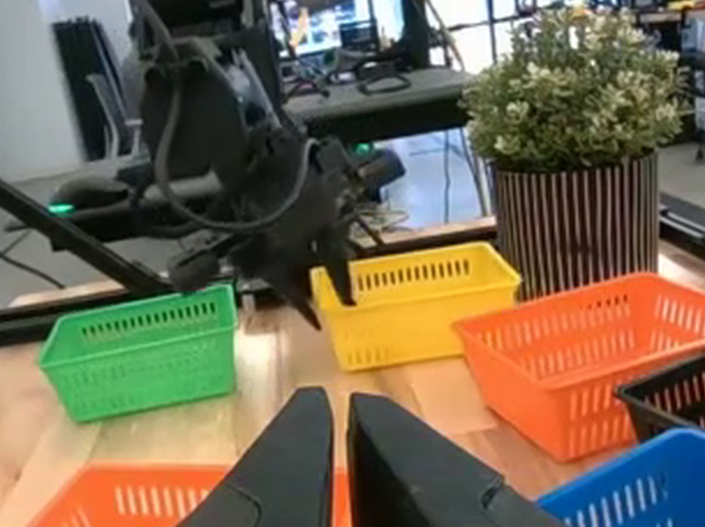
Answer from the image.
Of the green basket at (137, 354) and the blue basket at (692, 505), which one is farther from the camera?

That would be the green basket.

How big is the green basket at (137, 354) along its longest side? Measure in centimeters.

I'd guess 13.7 centimeters.

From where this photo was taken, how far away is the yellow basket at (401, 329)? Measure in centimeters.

It's about 54.6 centimeters away.

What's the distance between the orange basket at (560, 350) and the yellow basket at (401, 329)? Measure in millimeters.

Straight line: 110 millimeters.

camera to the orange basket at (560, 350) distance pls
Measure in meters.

The depth is 0.496 meters.

